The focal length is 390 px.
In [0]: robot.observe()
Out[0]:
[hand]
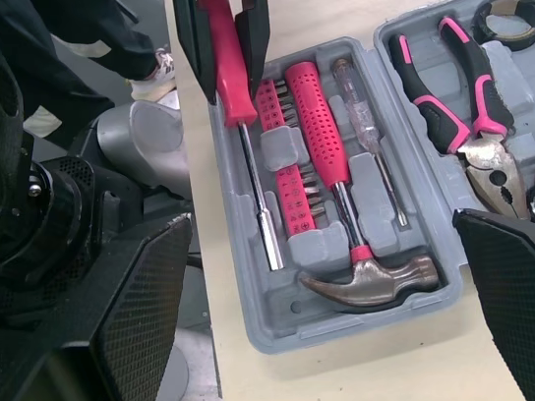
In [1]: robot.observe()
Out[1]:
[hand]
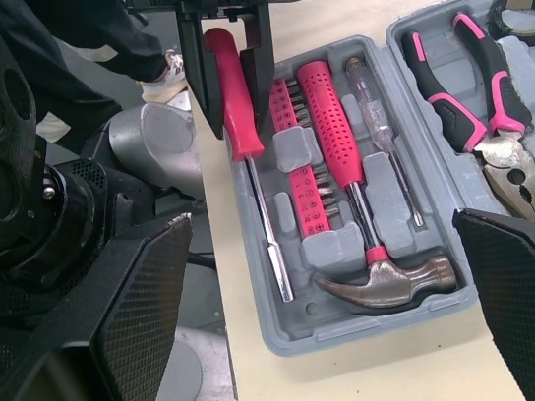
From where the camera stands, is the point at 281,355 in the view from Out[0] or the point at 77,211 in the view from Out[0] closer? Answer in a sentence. The nearer to the camera, of the point at 281,355 in the view from Out[0] and the point at 77,211 in the view from Out[0], is the point at 281,355 in the view from Out[0].
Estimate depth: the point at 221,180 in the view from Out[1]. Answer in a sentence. The photo places the point at 221,180 in the view from Out[1] at a depth of 28.2 centimeters.
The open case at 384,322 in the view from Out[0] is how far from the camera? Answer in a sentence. The distance between the lens and the open case at 384,322 in the view from Out[0] is 20.1 centimeters.
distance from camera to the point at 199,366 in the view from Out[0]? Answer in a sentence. Seen from the camera, the point at 199,366 in the view from Out[0] lies at a depth of 32.8 centimeters.
